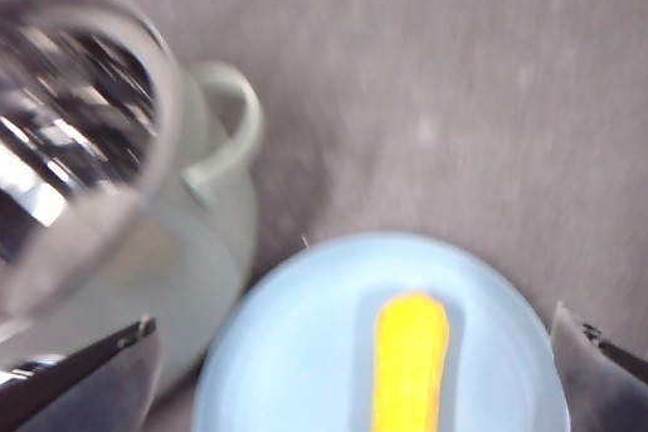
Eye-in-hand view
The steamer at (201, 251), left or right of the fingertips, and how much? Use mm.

83 to the left

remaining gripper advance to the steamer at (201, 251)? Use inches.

6.2

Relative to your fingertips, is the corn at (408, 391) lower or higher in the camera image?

lower

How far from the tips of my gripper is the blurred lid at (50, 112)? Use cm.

32.6

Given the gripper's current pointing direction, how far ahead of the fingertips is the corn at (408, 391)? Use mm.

123

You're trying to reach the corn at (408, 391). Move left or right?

right

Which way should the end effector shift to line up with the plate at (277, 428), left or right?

left

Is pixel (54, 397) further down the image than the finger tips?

yes

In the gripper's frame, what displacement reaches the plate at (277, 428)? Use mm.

47 to the left, 155 down, 145 forward

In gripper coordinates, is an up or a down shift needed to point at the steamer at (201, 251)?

down

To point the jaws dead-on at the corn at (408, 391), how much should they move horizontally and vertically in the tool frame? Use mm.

24 to the right, 111 down

